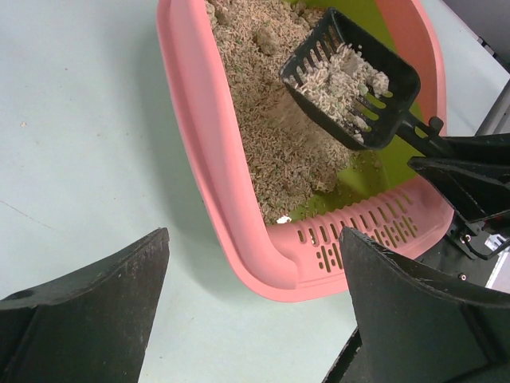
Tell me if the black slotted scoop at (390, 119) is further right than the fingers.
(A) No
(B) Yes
B
